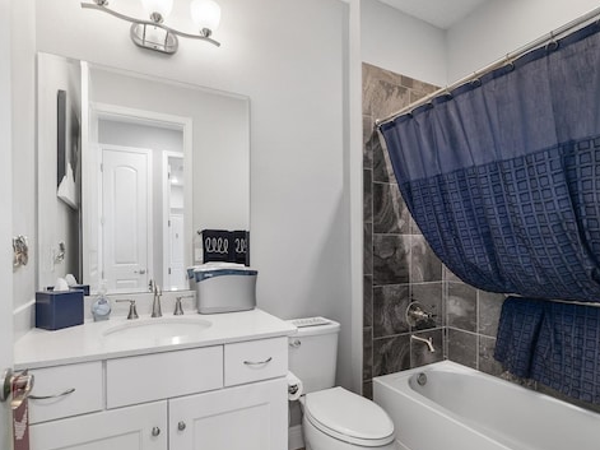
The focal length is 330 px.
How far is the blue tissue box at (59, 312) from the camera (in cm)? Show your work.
Opposite edges: (35, 309), (84, 309)
Real size ≈ 19.1 cm
Size in pixels = 84 - 35 = 49 px
Distance = focal length × real size / size in pixels = 330 × 19.1 / 49 = 128.6 cm
